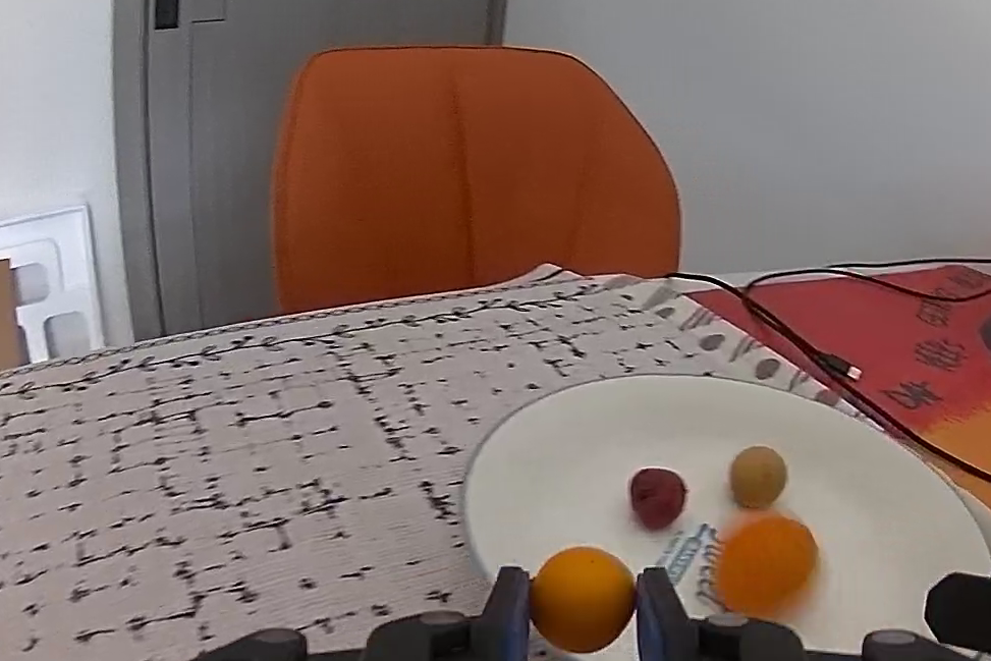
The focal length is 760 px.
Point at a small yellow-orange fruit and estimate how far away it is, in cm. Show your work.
Location: (584, 600)
Edge pixels: (582, 547), (582, 654)
Span in the image = 654 - 547 = 107 px
Real span ≈ 2.0 cm
Distance from the camera = focal length * real span / span in the image = 760 * 2.0 / 107 = 14.2 cm
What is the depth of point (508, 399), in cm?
38.7
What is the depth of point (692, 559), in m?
0.291
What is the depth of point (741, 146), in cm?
109.7
